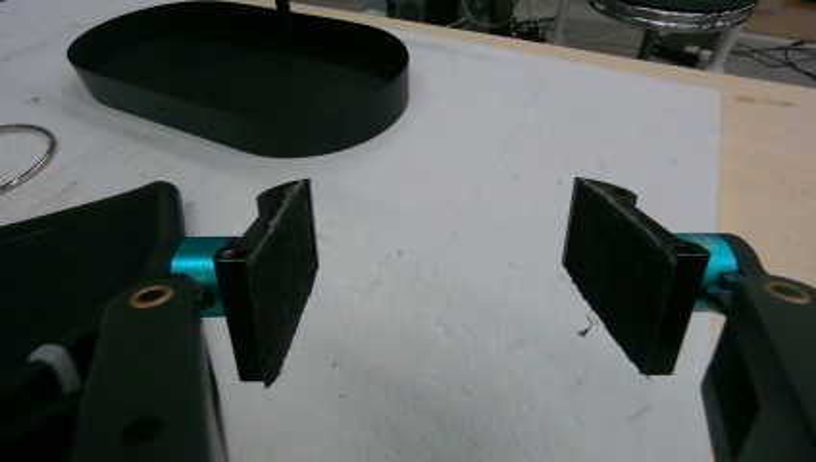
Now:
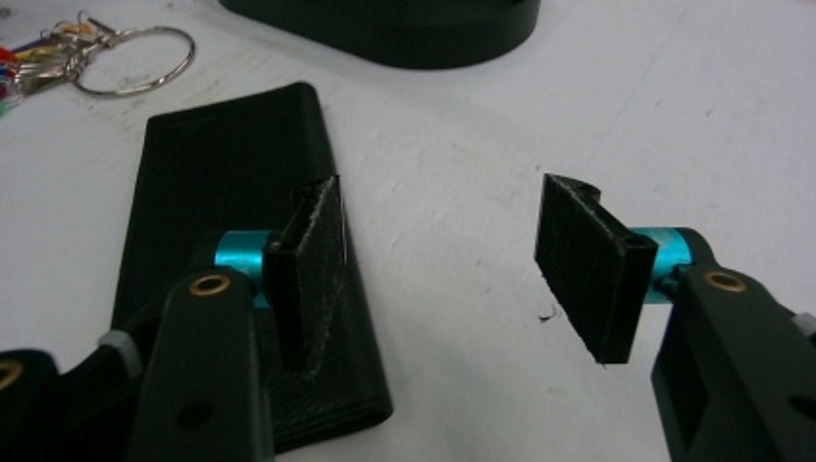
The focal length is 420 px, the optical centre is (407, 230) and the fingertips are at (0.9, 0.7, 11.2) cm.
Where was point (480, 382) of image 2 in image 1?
out of view
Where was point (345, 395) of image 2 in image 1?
out of view
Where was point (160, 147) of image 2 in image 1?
out of view
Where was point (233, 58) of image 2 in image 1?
[98, 155]
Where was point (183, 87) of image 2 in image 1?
[36, 190]
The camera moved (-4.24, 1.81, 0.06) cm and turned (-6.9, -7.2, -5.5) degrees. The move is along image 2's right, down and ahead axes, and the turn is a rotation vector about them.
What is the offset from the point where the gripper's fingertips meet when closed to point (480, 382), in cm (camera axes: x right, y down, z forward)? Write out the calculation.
Match in image 1: out of view, so can't triangulate
Depth ≈ 14.9 cm
Right of the camera = (x − centre x) × depth ÷ focal length = (480 − 407) × 14.9 ÷ 420 = 2.6 cm
Down from the camera = (y − centre y) × depth ÷ focal length = (382 − 230) × 14.9 ÷ 420 = 5.4 cm
Offset = (right, down, depth) − fingertips = (2.6, 5.4, 14.9) − (0.9, 0.7, 11.2) = (1.7, 4.7, 3.7) cm
Between the fingers? no
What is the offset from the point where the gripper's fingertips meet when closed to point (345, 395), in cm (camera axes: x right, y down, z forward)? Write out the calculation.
Match in image 1: out of view, so can't triangulate
Depth ≈ 13.7 cm
Right of the camera = (x − centre x) × depth ÷ focal length = (345 − 407) × 13.7 ÷ 420 = -2.0 cm
Down from the camera = (y − centre y) × depth ÷ focal length = (395 − 230) × 13.7 ÷ 420 = 5.4 cm
Offset = (right, down, depth) − fingertips = (-2.0, 5.4, 13.7) − (0.9, 0.7, 11.2) = (-2.9, 4.7, 2.5) cm
Between the fingers? no
